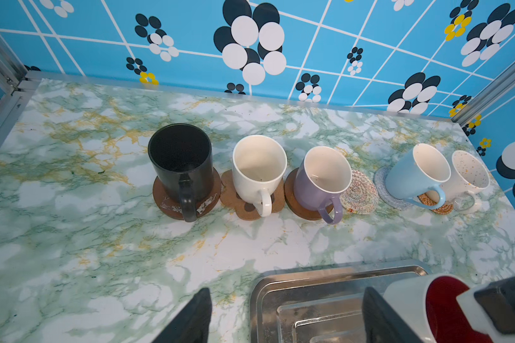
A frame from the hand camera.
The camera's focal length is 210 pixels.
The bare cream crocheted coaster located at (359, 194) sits 0.463 meters from the camera.
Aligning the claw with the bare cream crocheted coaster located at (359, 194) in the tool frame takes 0.165 meters to the right and 0.151 meters down.
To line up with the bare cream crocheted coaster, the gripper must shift right.
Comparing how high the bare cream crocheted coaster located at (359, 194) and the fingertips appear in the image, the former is higher.
